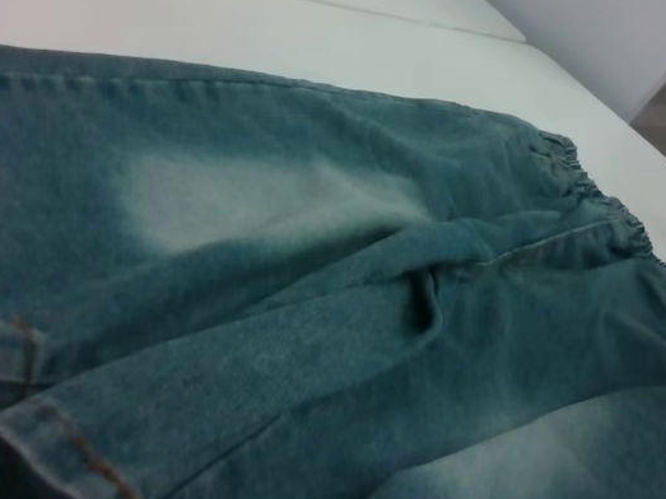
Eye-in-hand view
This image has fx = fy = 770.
Give a pixel on the shorts, and its distance along the optical axis in mm. Don't guess: give 'skip' if it isn't shown. 310,329, 288 millimeters
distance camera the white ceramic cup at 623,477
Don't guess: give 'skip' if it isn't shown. skip
What's the camera depth reading for the spot at 655,31? From the lens, the spot at 655,31 is about 929 millimeters away.
Report the depth value at the spot at 396,196. The distance between the lens and the spot at 396,196 is 419 millimeters.
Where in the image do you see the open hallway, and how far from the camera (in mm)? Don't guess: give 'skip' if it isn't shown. skip
